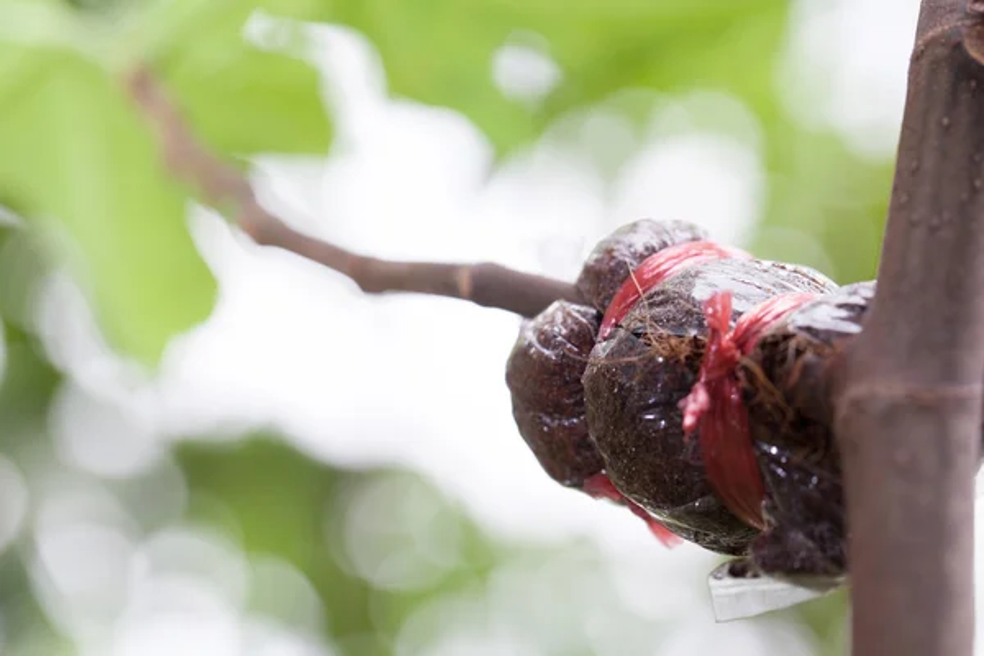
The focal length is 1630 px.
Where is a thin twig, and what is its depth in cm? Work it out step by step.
Position in the image: (320, 251)
Endpoints: (127, 87), (579, 300)
Span in pixels = sqrt((579 - 127)^2 + (300 - 87)^2) = 500 px
Real span: about 11.0 cm
Depth = focal length * real span / span in pixels = 1630 * 11.0 / 500 = 35.9 cm
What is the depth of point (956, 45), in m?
0.221
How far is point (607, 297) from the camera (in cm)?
29.4
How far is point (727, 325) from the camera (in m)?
0.253
